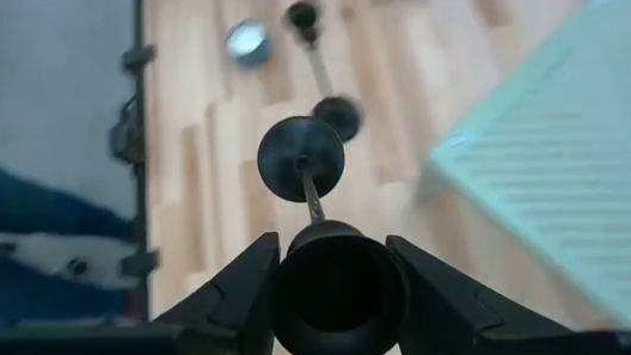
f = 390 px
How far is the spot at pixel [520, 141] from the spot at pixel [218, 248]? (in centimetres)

36.3

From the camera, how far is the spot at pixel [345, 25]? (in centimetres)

57.6

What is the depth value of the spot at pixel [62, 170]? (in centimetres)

159.5

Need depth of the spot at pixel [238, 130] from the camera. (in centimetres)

55.2

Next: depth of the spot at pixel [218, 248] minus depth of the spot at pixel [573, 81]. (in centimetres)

17.1

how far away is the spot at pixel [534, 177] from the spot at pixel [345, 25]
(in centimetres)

36.9

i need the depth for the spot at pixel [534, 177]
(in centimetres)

31.0

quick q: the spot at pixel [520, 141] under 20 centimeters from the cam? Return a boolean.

False

